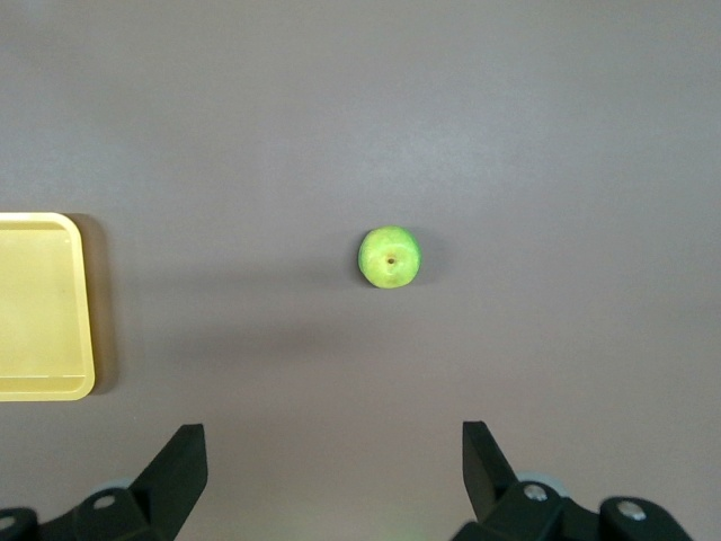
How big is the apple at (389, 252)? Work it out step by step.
Physical size: about 7.9 cm
Opposite edges: (389, 225), (389, 287)
Size in pixels = 287 - 225 = 62 px
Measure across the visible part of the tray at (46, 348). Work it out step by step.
Physical size: about 26.6 cm
Opposite edges: (47, 213), (47, 400)
Size in pixels = 400 - 213 = 187 px
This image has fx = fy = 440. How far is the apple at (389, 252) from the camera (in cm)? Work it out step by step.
Distance = focal length * physical size / size in pixels = 440 * 7.9 / 62 = 56.1 cm
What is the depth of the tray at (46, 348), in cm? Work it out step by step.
Distance = focal length * physical size / size in pixels = 440 * 26.6 / 187 = 62.6 cm
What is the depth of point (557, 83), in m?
0.572
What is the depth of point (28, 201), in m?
0.598
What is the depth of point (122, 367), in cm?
63.5
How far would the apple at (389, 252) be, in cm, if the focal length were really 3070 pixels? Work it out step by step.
Distance = focal length * physical size / size in pixels = 3070 * 7.9 / 62 = 391.2 cm
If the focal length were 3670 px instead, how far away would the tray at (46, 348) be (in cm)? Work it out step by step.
Distance = focal length * physical size / size in pixels = 3670 * 26.6 / 187 = 522.0 cm
